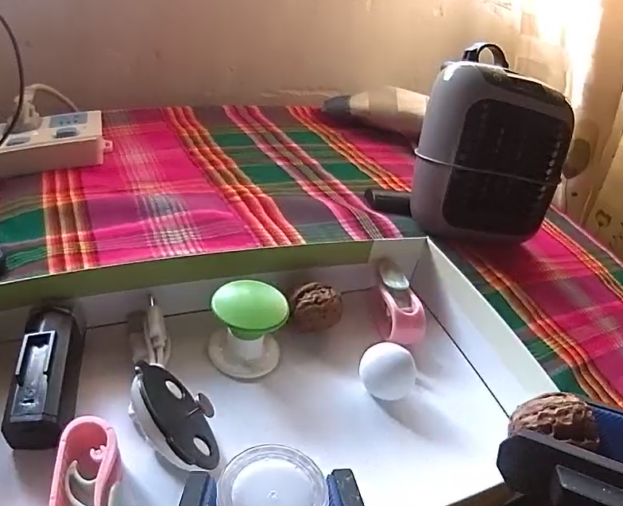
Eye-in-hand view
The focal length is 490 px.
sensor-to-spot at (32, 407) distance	6.0 inches
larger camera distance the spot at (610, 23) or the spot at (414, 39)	the spot at (414, 39)
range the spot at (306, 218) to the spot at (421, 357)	5.5 inches
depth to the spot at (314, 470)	4.4 inches
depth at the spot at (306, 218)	13.6 inches
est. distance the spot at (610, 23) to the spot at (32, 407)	23.2 inches
